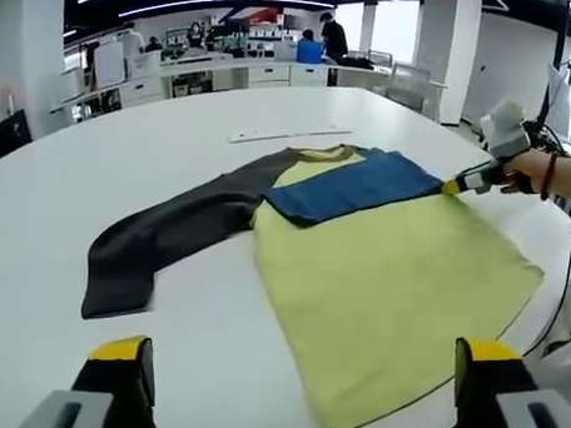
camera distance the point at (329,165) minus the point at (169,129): -0.18 m
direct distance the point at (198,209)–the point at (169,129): 0.42 m
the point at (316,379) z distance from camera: 0.18 m
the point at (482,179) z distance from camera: 0.31 m
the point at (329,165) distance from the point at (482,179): 0.26 m
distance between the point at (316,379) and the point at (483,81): 5.33 m
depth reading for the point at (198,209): 0.33 m
